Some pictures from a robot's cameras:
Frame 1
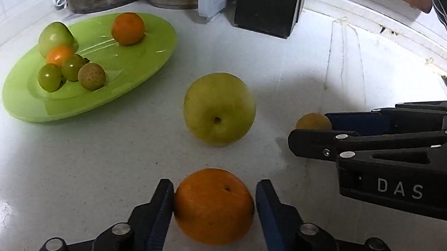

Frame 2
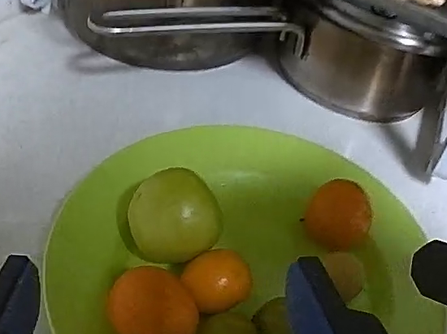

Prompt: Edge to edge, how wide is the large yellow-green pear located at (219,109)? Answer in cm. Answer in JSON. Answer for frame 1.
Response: {"estimate_cm": 5}

